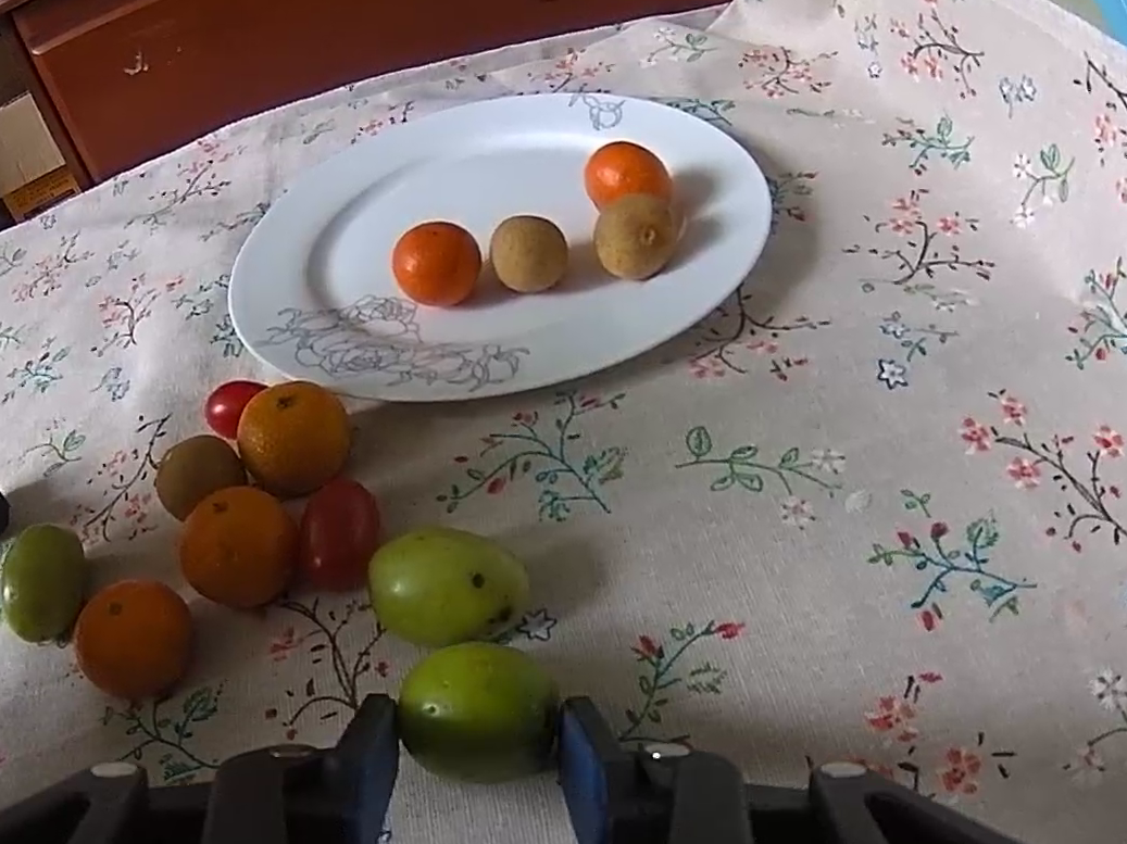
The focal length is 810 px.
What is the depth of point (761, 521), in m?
0.19
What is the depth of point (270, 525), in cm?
20.4
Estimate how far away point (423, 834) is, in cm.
16.4
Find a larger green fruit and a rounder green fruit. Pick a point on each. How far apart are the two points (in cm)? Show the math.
Larger green fruit: at (439, 586), depth ≈ 17.8 cm
Rounder green fruit: at (475, 708), depth ≈ 13.7 cm
Gap across the image ≈ 2.0 cm
Depth gap = 17.8 − 13.7 = 4.1 cm
Straight-line distance = √(gap across the image² + depth gap²) = √(2.0² + 4.1²) = 4.6 cm
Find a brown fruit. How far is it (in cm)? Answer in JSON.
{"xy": [638, 228], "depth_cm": 24.1}
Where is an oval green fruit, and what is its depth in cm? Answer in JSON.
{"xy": [47, 562], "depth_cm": 21.6}
